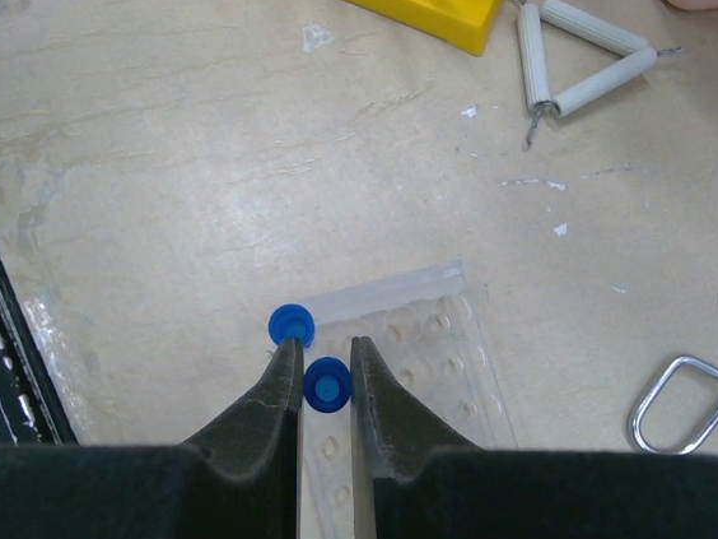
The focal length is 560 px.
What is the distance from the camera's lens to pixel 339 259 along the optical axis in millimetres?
248

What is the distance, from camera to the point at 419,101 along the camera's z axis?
0.896 feet

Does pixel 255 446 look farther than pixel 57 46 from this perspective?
No

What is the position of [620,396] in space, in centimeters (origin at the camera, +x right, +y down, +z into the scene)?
(11.2, 5.5, 23.9)

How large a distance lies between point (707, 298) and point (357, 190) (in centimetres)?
16.6

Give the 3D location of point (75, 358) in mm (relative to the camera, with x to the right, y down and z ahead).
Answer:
(-121, 38, 229)

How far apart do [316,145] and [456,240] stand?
0.259ft

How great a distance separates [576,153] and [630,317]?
0.082 meters

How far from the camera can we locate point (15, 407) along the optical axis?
21.9cm

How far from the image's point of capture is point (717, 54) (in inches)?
11.46

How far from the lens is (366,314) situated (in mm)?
242

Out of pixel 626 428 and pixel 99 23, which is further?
pixel 99 23

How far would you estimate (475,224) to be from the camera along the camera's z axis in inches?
10.12

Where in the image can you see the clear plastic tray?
[434,347]

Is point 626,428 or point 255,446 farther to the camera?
point 626,428

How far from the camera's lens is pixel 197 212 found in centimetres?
25.0

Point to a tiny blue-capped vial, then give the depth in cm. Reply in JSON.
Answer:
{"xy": [326, 385], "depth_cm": 12.6}

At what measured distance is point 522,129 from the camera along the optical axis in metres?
0.272

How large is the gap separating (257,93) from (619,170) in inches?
6.96
